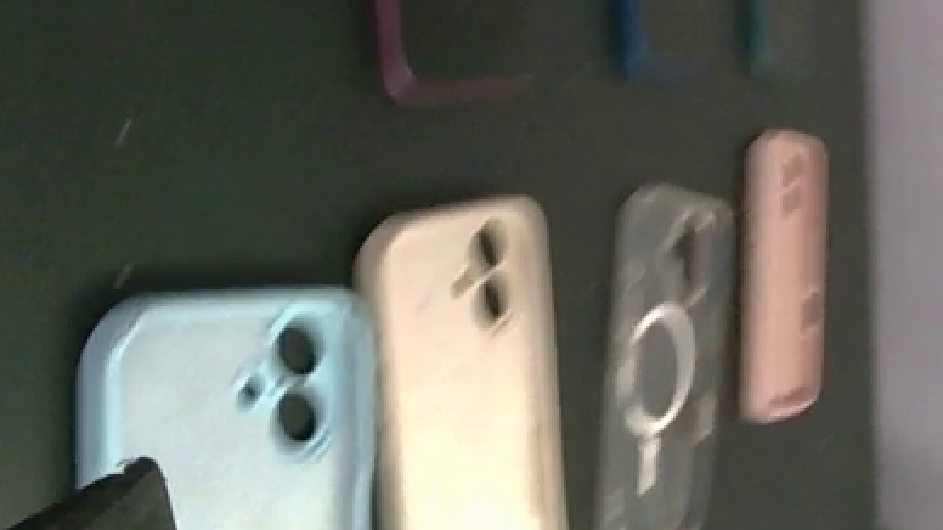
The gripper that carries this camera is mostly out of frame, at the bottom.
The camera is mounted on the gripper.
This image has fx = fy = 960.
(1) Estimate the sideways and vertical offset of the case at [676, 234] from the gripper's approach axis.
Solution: Right: 3.9 centimetres / down: 13.0 centimetres
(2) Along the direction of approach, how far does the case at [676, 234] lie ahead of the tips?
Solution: 31.3 centimetres
